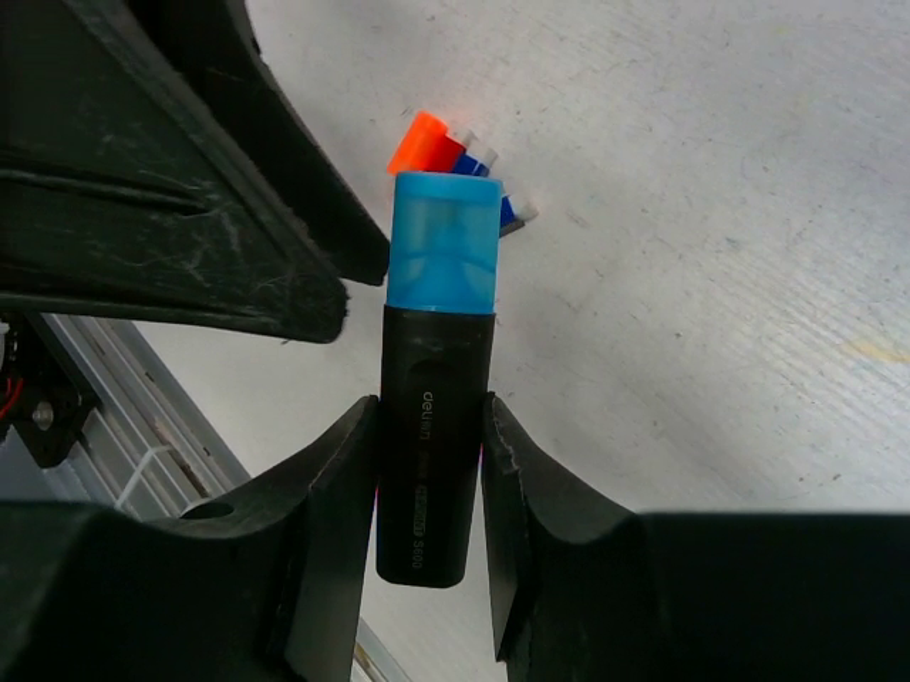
The physical width of the slim blue cap at (x=444, y=256) comes out to 2.6 cm.
The slim blue cap at (x=444, y=256) sits 12.9 cm from the camera.
